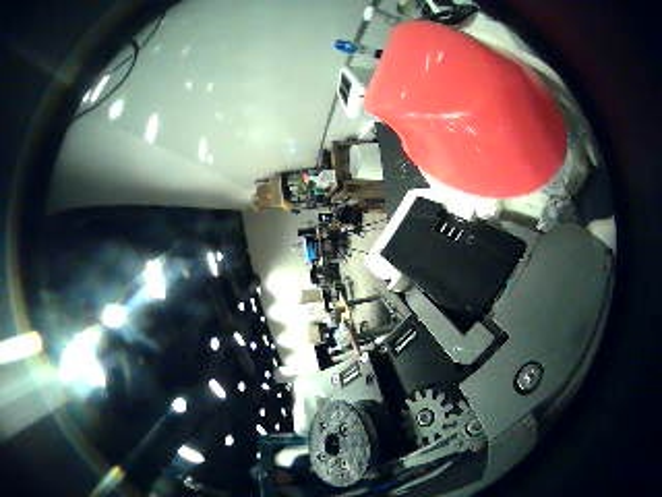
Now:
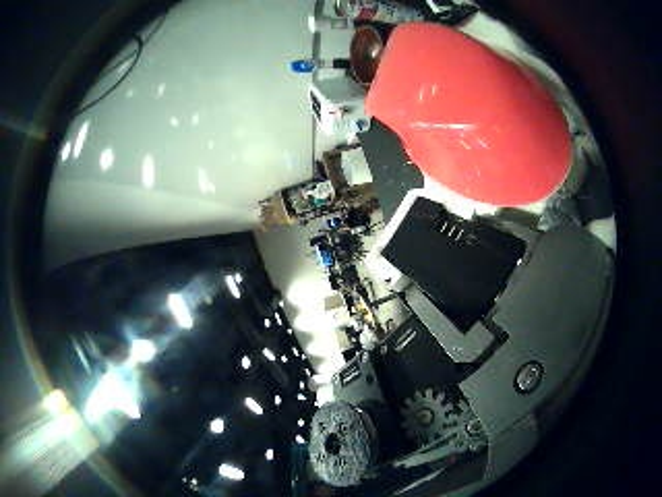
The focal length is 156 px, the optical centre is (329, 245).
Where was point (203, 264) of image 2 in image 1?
[188, 236]
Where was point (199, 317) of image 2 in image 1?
[174, 290]
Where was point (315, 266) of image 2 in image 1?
[299, 257]
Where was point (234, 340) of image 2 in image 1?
[206, 319]
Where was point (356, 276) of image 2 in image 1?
[338, 274]
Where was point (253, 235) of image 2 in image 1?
[241, 215]
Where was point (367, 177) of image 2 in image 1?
[376, 172]
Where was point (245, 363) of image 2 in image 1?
[213, 344]
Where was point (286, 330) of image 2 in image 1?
[259, 317]
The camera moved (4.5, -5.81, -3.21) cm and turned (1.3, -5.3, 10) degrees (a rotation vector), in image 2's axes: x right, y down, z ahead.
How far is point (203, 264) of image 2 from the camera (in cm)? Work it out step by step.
Same point in image 1: (188, 236)
Lens distortion: too large to triangulate
Estimated depth ~ 351.1 cm
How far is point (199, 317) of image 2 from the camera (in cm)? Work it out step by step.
Same point in image 1: (174, 290)
Lens distortion: too large to triangulate
Estimated depth ~ 275.2 cm
